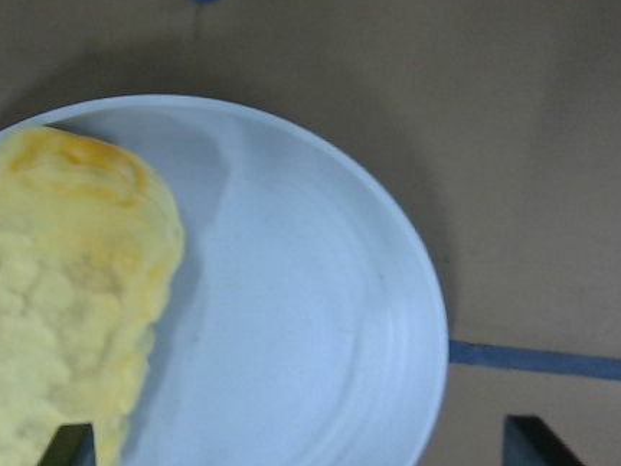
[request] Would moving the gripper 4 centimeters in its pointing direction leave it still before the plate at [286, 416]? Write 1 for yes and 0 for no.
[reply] 1
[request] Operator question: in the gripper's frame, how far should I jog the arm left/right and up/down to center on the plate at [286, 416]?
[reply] right 0.4 centimeters, down 4.0 centimeters
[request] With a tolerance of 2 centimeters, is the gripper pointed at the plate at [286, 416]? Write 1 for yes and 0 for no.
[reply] 0
